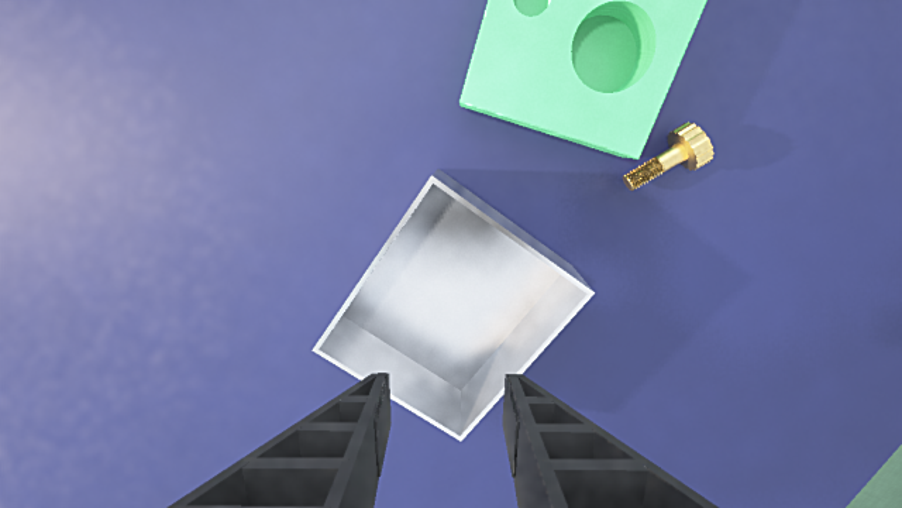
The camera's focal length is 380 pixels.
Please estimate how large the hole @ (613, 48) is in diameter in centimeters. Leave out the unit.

3

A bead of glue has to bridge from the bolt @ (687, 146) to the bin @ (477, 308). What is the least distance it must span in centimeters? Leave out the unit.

4

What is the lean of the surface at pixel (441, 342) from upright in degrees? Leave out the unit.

90

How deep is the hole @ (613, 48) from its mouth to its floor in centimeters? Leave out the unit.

2

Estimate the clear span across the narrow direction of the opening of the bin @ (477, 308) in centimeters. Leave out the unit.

8

